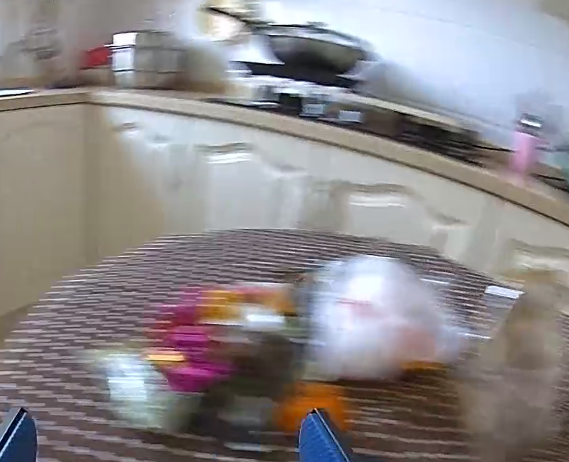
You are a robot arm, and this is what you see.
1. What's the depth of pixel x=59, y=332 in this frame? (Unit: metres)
0.28 meters
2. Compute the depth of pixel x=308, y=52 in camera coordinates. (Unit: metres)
1.21 meters
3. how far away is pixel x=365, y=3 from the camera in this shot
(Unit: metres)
1.41 meters
